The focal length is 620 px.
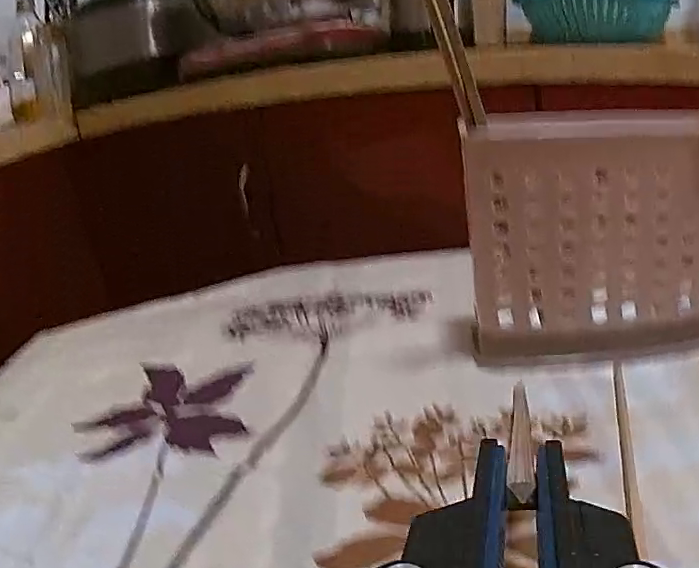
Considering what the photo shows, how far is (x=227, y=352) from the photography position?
1.476ft

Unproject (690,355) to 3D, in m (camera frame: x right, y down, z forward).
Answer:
(0.210, 0.045, 0.340)

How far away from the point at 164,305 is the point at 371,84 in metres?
0.356

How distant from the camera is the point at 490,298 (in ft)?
1.172

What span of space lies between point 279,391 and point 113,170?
0.684 metres

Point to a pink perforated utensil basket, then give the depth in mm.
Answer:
[603, 239], 327 mm

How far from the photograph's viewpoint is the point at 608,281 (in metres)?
0.336

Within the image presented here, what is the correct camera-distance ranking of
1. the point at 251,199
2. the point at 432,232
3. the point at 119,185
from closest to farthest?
1. the point at 432,232
2. the point at 251,199
3. the point at 119,185

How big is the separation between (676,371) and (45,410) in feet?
1.412

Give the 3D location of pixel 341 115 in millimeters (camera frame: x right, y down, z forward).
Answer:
(-16, -211, 764)

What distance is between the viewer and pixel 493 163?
12.73 inches

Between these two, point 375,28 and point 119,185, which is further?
point 375,28

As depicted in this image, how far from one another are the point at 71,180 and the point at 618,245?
0.864m

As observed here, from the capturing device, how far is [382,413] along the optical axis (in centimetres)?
34.3

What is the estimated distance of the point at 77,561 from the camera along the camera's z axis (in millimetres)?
259

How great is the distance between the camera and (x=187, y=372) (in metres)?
0.430

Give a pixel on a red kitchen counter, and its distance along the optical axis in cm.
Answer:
[23,224], 82.9 cm

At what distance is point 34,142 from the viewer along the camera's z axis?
0.837m

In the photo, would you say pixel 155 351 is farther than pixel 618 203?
Yes

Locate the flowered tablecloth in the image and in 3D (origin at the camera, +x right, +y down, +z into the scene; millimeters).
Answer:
[143, 464], at (-123, 99, 330)

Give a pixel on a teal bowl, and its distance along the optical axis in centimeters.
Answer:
(593, 9), 85.9 centimeters

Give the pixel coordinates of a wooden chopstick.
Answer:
(520, 439)
